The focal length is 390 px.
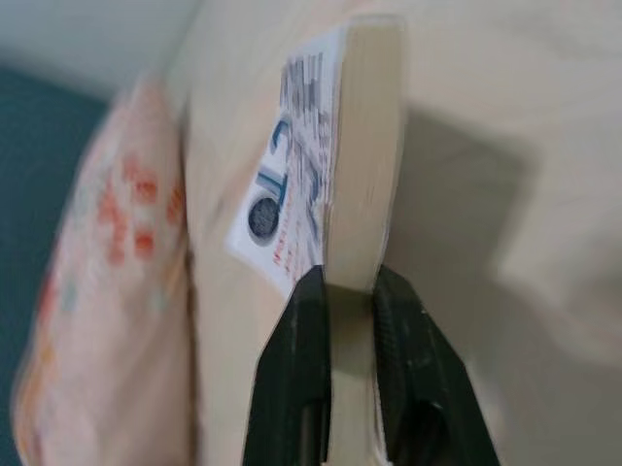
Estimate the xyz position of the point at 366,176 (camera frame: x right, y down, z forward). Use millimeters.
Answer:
(12, -11, 88)

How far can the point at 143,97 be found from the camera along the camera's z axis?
0.640 meters

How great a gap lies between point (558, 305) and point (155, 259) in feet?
1.461

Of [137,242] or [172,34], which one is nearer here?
[137,242]

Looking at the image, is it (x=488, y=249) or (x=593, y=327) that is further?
(x=488, y=249)

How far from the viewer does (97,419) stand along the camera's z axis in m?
0.344

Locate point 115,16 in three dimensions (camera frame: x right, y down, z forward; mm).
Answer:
(-425, -455, 847)

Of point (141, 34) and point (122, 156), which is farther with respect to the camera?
point (141, 34)

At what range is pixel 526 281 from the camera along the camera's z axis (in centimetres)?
13.0

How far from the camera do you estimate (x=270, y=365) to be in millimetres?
71

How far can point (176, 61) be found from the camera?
2.925ft

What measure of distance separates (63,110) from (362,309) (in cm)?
111.6

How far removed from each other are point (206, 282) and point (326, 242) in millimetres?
359

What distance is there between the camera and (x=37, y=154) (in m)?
0.902

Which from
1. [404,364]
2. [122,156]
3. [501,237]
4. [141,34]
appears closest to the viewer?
[404,364]

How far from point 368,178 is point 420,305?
3.0 centimetres

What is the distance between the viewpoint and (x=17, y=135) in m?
0.894

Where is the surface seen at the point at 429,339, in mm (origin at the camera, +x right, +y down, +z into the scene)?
(22, 21, 75)

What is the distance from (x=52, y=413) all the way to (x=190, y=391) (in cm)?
12.2

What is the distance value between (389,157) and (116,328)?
0.400m

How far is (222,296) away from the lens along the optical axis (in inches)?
15.06

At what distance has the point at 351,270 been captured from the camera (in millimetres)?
91

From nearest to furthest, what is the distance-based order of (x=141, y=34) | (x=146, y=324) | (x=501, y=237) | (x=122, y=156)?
1. (x=501, y=237)
2. (x=146, y=324)
3. (x=122, y=156)
4. (x=141, y=34)
